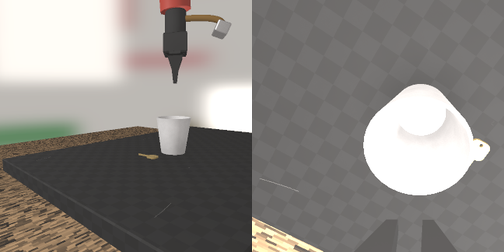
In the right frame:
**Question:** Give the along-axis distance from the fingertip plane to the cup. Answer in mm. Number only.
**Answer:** 151

